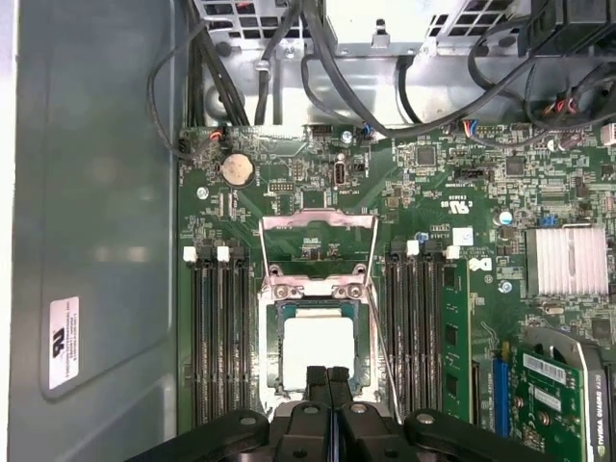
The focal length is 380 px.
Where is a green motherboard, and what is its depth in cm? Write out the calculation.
Pixel: (435, 217)
Opposite edges: (394, 410), (398, 140)
Apparent span = √((398 - 394)² + (410 - 140)²) = 270 px
True span ≈ 17.3 cm
Distance = focal length × true span / apparent span = 380 × 17.3 / 270 = 24.3 cm
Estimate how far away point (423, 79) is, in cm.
26.6
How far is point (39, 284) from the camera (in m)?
0.124
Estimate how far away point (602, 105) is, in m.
0.251
